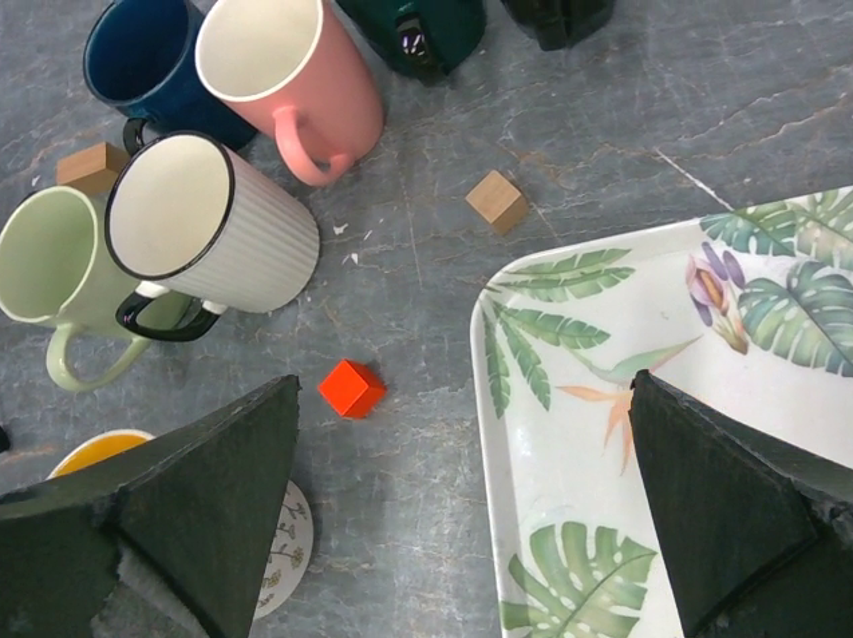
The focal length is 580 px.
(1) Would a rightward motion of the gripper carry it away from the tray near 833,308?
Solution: No.
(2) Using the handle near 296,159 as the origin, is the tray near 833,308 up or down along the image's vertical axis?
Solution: down
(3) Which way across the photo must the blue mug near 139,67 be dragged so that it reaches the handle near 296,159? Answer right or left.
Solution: right
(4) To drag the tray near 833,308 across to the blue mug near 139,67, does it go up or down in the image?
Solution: up
